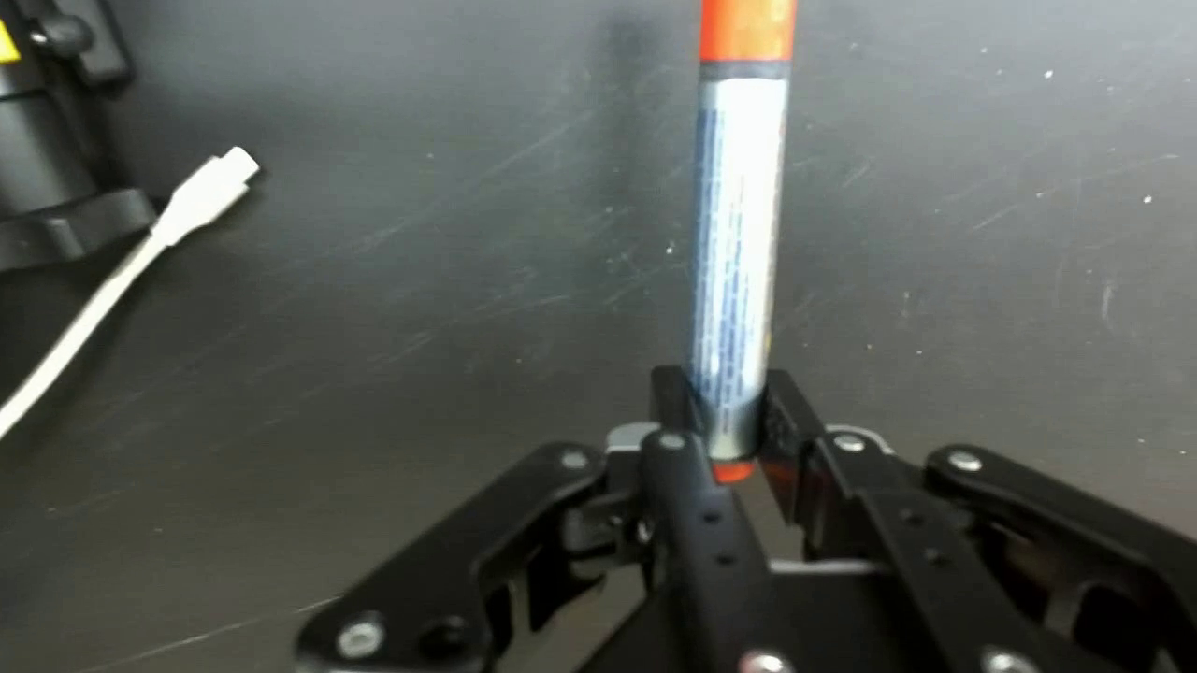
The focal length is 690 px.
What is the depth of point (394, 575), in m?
0.092
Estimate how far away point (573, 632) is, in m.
0.274
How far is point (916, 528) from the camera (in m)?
0.096
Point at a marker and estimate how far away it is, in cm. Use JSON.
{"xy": [738, 253], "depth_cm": 15.0}
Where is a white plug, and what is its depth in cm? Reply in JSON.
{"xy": [206, 193], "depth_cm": 19.3}
